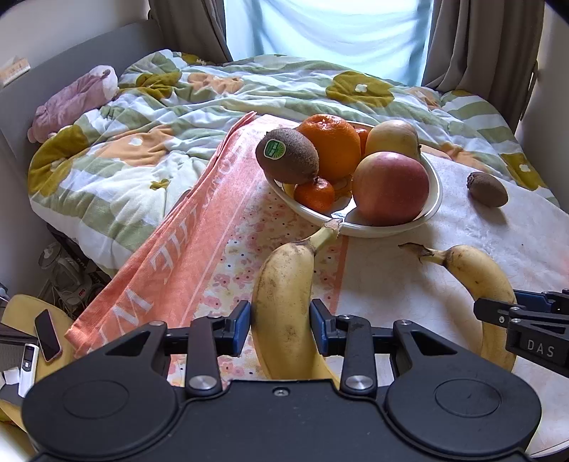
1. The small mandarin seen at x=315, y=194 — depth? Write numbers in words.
twenty-four centimetres
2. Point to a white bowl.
x=432, y=210
